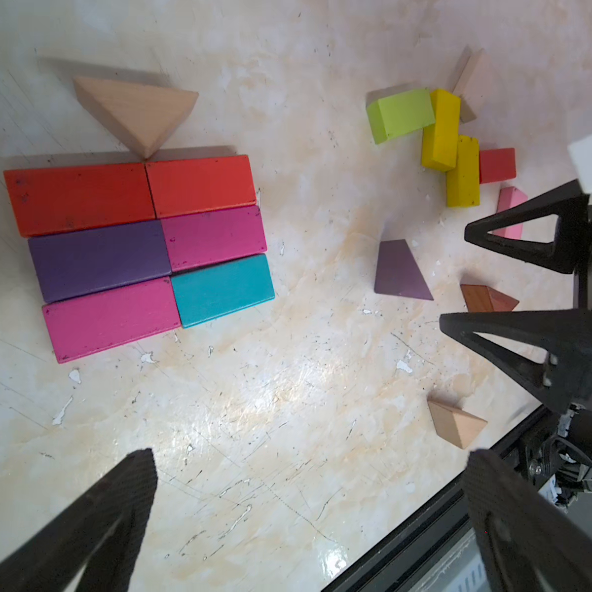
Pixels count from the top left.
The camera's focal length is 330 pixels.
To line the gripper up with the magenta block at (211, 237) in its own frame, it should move 57 millimeters left and 22 millimeters up.
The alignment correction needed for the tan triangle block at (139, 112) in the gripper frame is 83 millimeters left and 85 millimeters up.
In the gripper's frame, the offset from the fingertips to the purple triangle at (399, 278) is 73 millimeters right, 25 millimeters down and 171 millimeters forward.
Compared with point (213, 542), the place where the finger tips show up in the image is higher.
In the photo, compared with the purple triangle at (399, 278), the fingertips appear lower.
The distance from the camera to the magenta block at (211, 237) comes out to 199 millimeters.
